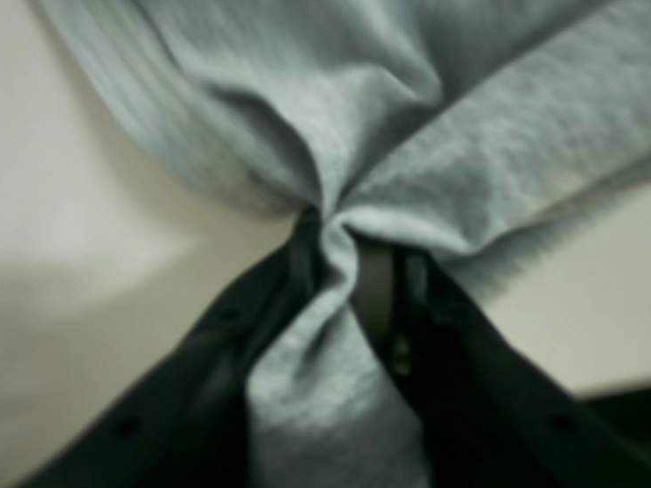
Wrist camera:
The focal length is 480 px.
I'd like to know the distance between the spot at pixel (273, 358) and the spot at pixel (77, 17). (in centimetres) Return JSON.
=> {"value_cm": 13}
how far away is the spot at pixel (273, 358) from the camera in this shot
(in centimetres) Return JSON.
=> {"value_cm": 8}
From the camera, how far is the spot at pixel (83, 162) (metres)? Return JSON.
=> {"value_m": 0.20}
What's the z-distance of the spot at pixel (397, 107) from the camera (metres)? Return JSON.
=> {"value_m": 0.13}
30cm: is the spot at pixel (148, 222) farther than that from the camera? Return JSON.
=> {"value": false}
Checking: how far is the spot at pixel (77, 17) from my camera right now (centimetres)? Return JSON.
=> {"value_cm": 15}
